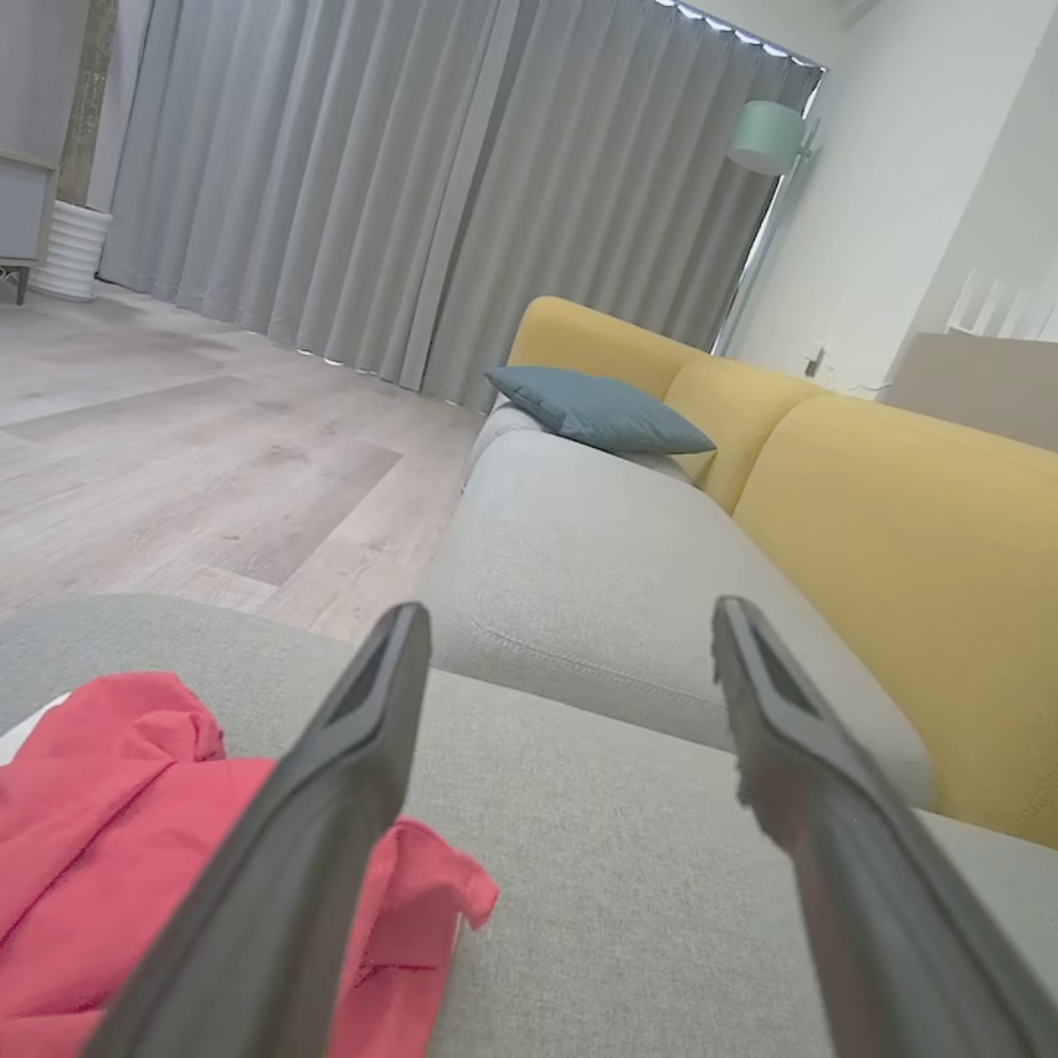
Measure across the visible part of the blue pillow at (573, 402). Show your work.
Real size ~ 63.8 cm
Endpoints: (486, 372), (712, 450)
Size in pixels = sqrt((712 - 486)**2 + (450 - 372)**2) = 239 px
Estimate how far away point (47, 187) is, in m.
2.394
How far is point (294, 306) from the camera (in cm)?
352.8
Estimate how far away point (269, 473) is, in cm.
179.1
